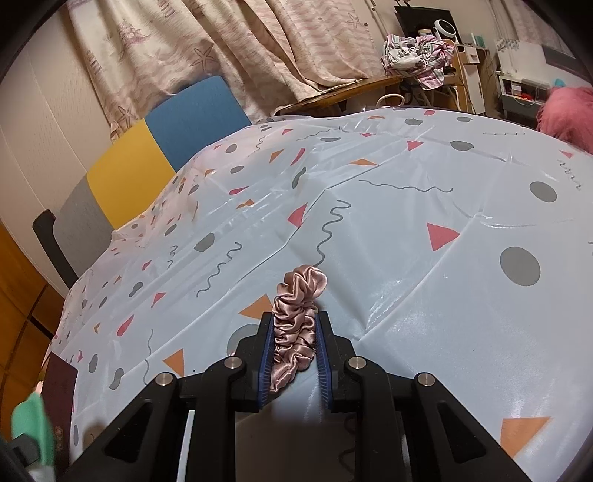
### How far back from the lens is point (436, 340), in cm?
9cm

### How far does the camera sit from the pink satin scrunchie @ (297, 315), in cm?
11cm

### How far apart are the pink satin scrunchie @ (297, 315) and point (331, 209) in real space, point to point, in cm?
12cm

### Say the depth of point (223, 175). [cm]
41cm

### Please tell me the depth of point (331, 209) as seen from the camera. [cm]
20cm

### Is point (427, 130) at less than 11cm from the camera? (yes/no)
no

